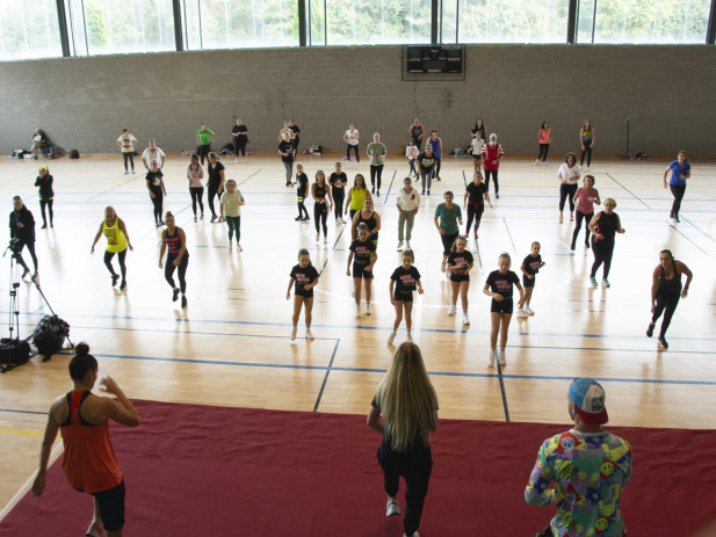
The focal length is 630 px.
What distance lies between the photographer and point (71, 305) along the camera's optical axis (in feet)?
38.0

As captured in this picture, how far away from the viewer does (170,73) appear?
93.4ft

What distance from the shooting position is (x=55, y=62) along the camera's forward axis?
93.9ft

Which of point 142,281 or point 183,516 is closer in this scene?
point 183,516

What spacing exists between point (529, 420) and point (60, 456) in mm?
5518

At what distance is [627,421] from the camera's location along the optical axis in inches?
308

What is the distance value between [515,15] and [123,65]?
1732cm

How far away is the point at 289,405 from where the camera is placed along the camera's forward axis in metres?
8.17

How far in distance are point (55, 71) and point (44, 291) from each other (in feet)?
67.4

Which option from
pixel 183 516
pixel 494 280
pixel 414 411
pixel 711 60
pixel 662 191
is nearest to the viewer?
pixel 414 411

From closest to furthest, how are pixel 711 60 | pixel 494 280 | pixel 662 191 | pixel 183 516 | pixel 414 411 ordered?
pixel 414 411
pixel 183 516
pixel 494 280
pixel 662 191
pixel 711 60

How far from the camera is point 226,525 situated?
5.91m

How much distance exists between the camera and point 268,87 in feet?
92.4

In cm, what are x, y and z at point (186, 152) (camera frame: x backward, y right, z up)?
(-2949, -808, 546)

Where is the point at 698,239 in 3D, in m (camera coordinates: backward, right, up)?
(-15.51, 8.08, 0.69)

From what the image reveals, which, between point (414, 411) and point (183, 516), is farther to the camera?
point (183, 516)

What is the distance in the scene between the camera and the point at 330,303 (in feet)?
38.0

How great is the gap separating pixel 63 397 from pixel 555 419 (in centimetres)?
570

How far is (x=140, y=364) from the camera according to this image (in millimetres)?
9286

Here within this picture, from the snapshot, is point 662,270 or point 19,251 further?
point 19,251

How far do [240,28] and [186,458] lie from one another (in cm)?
2468

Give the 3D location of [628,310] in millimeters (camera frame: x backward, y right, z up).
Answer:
(-11261, 4688, -726)

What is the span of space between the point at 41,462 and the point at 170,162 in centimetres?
2465
